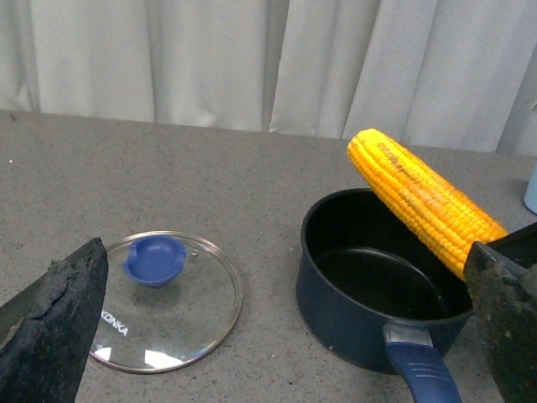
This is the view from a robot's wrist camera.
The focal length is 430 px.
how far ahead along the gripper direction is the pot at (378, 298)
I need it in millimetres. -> 237 millimetres forward.
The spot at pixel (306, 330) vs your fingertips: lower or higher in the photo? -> In the photo, the spot at pixel (306, 330) appears lower than the fingertips.
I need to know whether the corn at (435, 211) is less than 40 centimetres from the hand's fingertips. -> Yes.
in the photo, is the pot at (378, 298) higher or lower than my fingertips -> In the photo, the pot at (378, 298) appears lower than the fingertips.
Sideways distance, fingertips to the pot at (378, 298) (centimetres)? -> Looks like 12.8 centimetres to the right.
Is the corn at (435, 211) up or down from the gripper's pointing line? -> Move down.
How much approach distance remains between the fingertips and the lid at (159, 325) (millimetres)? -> About 199 millimetres.
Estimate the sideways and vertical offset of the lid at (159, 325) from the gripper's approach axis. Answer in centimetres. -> It's 8.9 centimetres to the left and 25.5 centimetres down in the gripper's frame.
